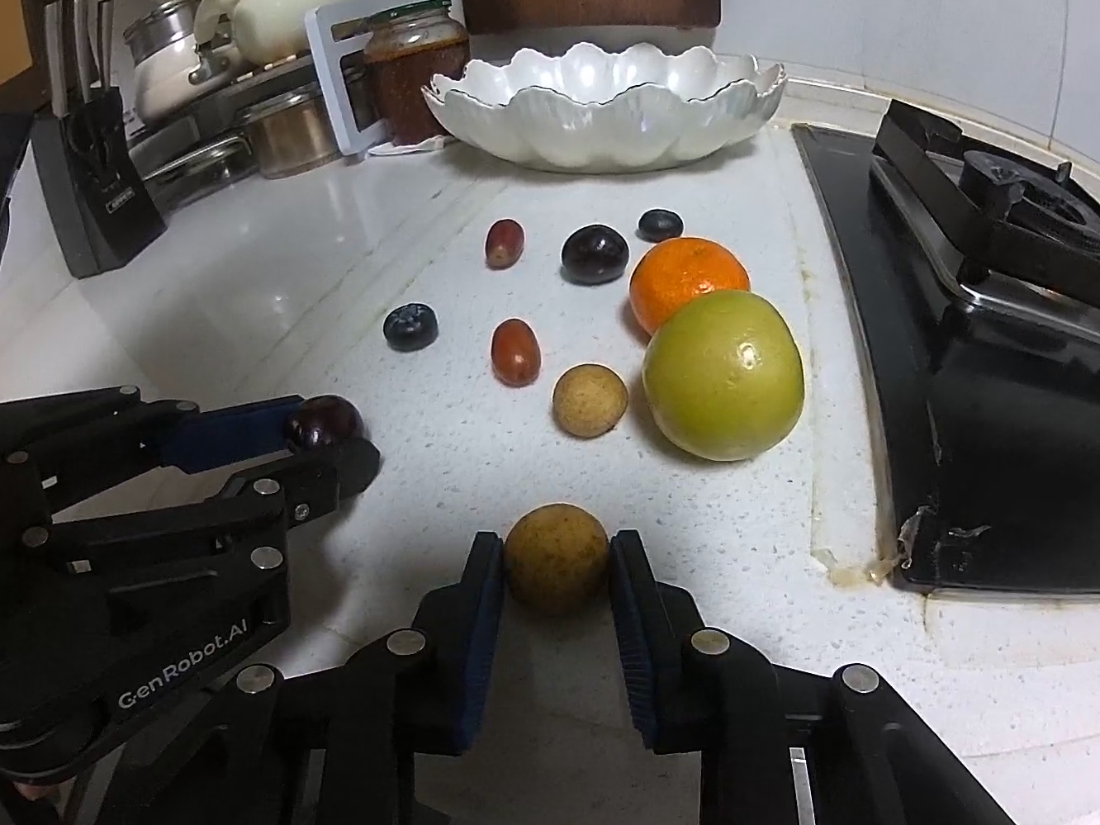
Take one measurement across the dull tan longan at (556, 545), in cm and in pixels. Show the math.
Real size ≈ 2.7 cm
Edge pixels: (556, 503), (556, 617)
Apparent size = 617 − 503 = 114 px
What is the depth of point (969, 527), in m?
0.11
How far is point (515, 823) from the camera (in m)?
0.09
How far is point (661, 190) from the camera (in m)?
0.29
